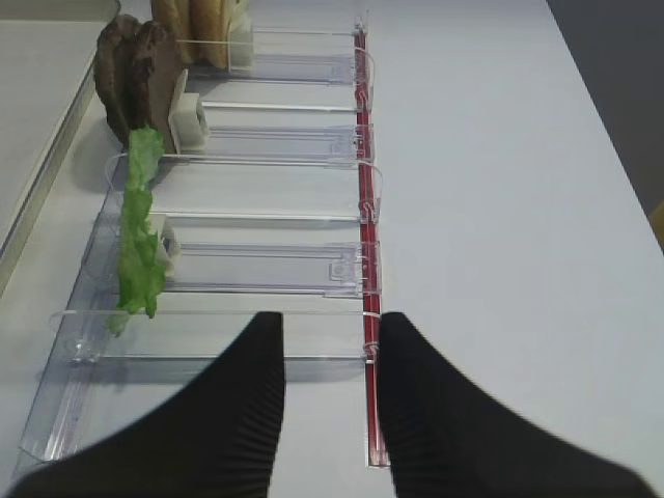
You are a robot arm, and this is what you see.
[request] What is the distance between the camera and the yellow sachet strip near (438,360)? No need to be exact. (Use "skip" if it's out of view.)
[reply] skip
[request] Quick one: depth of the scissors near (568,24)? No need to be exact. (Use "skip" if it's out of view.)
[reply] skip
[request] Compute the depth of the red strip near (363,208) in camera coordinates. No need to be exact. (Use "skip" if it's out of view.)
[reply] 368 mm or so.
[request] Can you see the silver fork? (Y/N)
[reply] N
